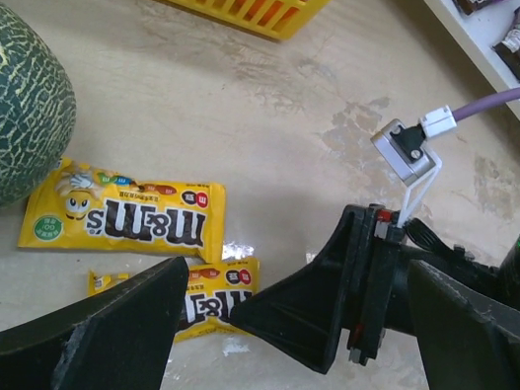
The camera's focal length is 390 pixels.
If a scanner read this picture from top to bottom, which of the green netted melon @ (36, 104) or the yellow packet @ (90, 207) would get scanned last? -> the yellow packet
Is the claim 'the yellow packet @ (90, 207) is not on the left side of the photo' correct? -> no
